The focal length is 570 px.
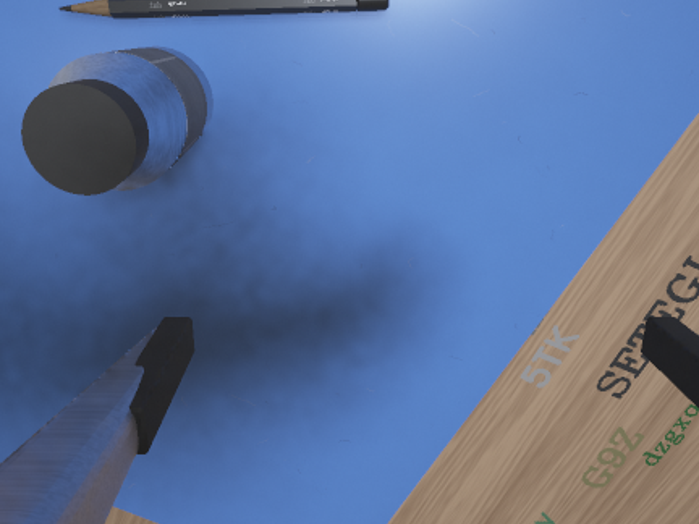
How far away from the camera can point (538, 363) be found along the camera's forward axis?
0.29 metres

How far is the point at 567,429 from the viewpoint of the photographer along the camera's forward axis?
30.6 cm

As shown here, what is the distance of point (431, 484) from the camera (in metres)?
0.32

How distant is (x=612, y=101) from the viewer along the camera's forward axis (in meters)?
0.24

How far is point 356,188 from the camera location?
247mm

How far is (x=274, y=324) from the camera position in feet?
0.89

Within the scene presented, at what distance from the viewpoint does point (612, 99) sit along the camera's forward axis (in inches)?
9.38

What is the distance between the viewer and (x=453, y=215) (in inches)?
10.02
